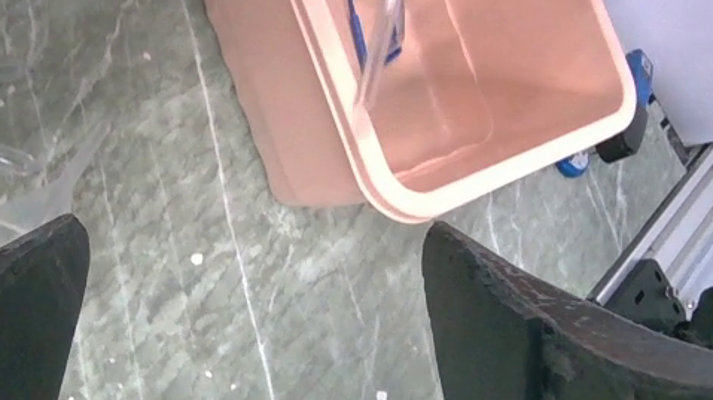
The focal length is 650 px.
Operator: From this vantage point, how far off is the bin at (307, 92)?
Robot: 31.8cm
